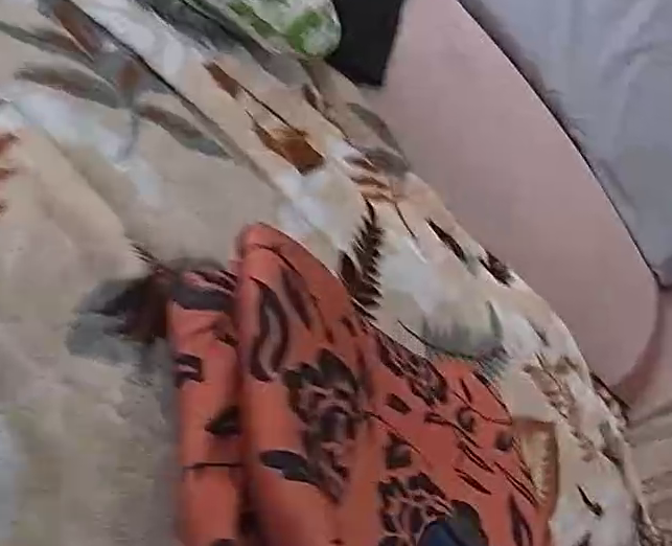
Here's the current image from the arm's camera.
1. Let me check the distance from the point at <391, 392> to the point at <205, 94>.
A: 40 cm
B: 24 cm
C: 68 cm
B
2. More than 20 cm between the camera and the point at <158, 78>?
A: Yes
B: No
A
3. the point at <205, 94> vs the point at <571, 285>, which is further away
A: the point at <571, 285>
B: the point at <205, 94>
A
4. The point at <611, 478> to the point at <158, 78>, how far?
A: 18 cm
B: 36 cm
C: 72 cm
C
5. How far off is the point at <611, 478> from whoever took this picture?
A: 153 cm
B: 39 cm
C: 77 cm
D: 20 cm
C
6. the point at <192, 427> or the point at <385, 129> nearer to camera
A: the point at <385, 129>
B: the point at <192, 427>
B
7. At what distance from the camera does the point at <391, 392> appear?
A: 16 cm
B: 8 cm
C: 63 cm
D: 31 cm
D
